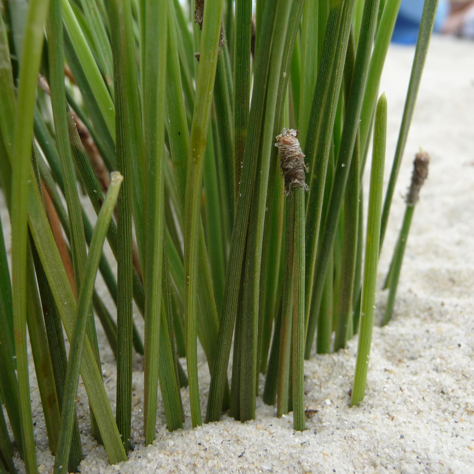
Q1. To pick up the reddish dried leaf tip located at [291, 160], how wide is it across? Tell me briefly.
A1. Roughly 7 mm.

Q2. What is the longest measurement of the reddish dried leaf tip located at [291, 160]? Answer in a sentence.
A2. I make the reddish dried leaf tip located at [291, 160] about 17 mm.

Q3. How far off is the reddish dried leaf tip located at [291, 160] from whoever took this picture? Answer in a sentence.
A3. It's about 178 mm away.

